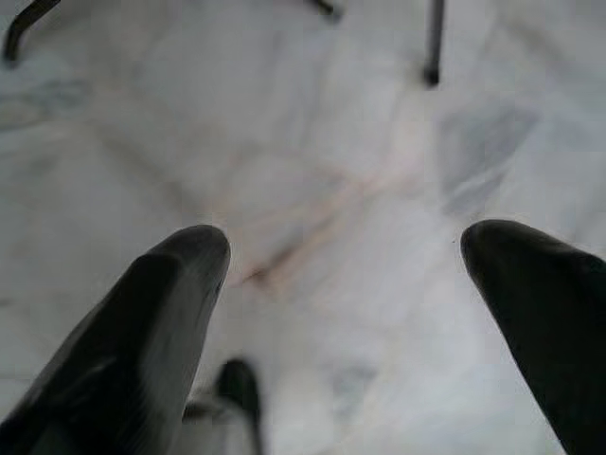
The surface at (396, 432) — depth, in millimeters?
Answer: 627 mm
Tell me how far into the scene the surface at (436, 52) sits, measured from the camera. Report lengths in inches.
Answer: 28.5 in
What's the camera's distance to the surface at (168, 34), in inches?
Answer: 32.9 in
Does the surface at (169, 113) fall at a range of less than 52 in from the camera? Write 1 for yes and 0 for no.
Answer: 1
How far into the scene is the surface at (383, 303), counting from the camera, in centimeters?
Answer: 65.5 cm
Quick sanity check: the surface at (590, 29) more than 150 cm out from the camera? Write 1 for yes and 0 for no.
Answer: 0
